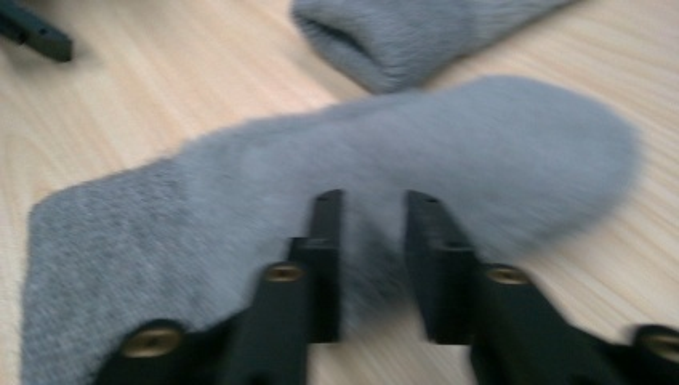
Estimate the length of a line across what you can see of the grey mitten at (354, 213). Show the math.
Physical size ≈ 23.7 cm
Opposite edges: (27, 282), (636, 154)
Apparent size = √((636 − 27)² + (282 − 154)²) = 622 px
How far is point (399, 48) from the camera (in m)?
0.154
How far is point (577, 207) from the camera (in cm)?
13.0
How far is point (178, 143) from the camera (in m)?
0.176
